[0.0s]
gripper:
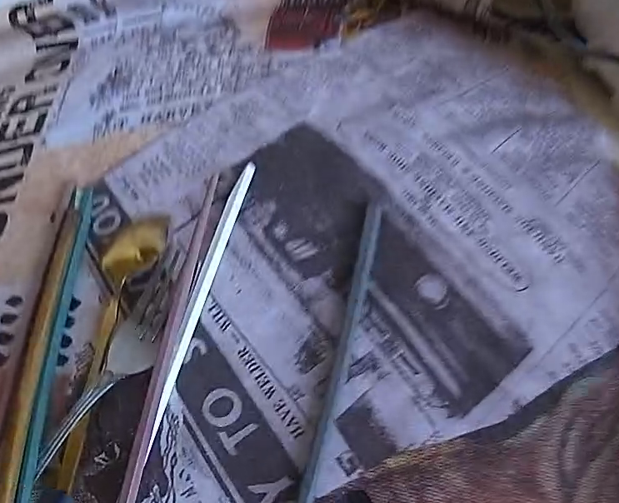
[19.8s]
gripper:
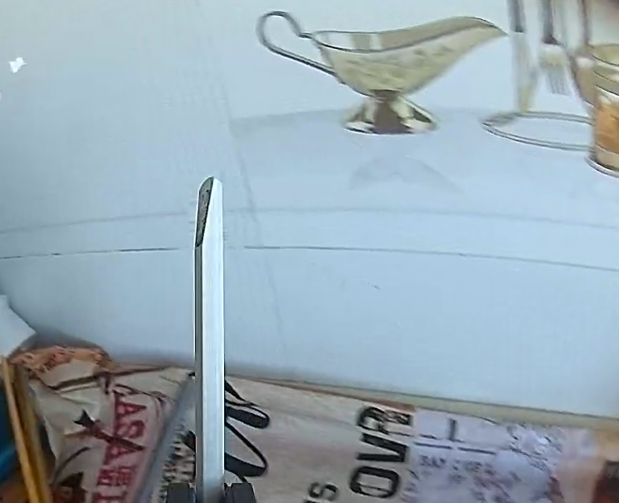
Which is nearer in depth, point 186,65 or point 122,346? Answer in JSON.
{"estimate": "point 186,65"}

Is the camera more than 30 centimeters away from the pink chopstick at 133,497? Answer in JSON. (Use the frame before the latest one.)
{"estimate": false}

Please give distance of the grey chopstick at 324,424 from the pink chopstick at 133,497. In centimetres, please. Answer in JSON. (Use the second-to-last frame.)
{"estimate_cm": 8.0}

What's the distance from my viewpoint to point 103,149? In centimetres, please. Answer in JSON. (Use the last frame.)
{"estimate_cm": 35.0}

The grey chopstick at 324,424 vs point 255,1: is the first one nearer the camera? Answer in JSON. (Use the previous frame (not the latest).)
{"estimate": true}

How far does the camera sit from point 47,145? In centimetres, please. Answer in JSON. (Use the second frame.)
{"estimate_cm": 35.9}

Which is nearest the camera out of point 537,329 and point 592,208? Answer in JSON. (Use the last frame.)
{"estimate": "point 592,208"}

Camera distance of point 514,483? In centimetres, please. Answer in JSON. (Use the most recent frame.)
{"estimate_cm": 35.4}

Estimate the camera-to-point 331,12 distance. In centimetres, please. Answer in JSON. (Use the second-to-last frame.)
{"estimate_cm": 37.5}

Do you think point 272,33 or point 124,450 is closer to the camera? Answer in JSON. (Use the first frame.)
{"estimate": "point 124,450"}

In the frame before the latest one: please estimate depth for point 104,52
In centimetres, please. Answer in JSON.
{"estimate_cm": 37.2}

